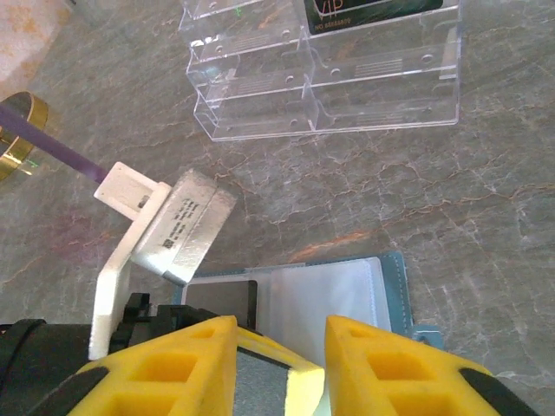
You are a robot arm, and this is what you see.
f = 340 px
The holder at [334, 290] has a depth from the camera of 19.8 centimeters.
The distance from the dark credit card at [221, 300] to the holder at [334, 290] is 7.5 centimeters.
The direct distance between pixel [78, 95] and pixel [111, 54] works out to 7.5 centimeters.
